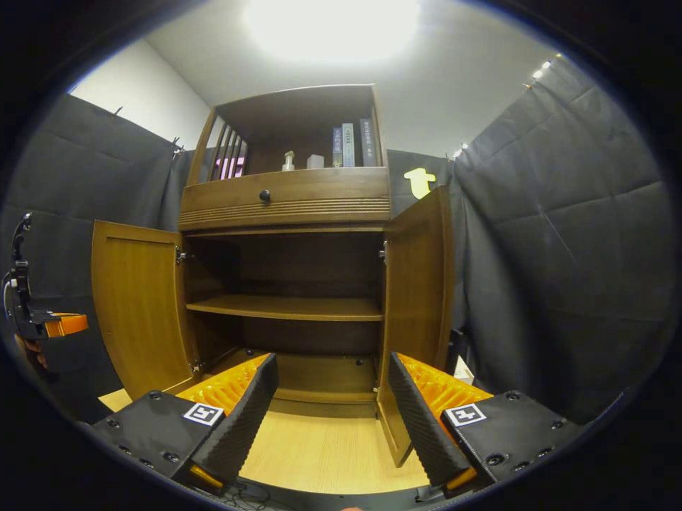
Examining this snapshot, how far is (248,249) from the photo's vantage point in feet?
2.839

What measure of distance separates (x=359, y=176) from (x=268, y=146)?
0.664 meters

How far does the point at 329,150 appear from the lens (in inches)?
33.92

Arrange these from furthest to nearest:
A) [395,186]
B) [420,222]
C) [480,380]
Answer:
[395,186] > [480,380] > [420,222]

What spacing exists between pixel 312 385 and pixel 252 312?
0.334m

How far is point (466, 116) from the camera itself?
1.273m

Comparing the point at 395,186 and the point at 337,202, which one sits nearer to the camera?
the point at 337,202

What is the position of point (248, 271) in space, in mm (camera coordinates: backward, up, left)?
(-866, -73, 376)

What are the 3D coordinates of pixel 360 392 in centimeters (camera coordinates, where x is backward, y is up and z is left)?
(-54.8, -45.2, -6.0)

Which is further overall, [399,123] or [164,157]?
[399,123]

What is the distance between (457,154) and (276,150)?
1188 mm

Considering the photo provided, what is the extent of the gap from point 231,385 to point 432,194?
26.2 cm

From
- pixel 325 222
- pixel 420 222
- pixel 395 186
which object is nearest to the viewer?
pixel 420 222

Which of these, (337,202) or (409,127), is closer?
(337,202)

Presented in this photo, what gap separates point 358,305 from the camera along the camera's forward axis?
624 millimetres

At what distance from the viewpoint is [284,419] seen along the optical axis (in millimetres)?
483

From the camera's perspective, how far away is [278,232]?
1.641 feet

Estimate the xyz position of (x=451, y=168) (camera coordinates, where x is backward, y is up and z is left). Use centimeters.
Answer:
(-135.7, 69.5, -77.7)

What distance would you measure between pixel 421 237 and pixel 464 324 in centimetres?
111.8

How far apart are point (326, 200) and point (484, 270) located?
3.075 ft

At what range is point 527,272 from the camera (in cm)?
67.4

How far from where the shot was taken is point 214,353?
63.4 cm

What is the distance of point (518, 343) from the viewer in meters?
0.663
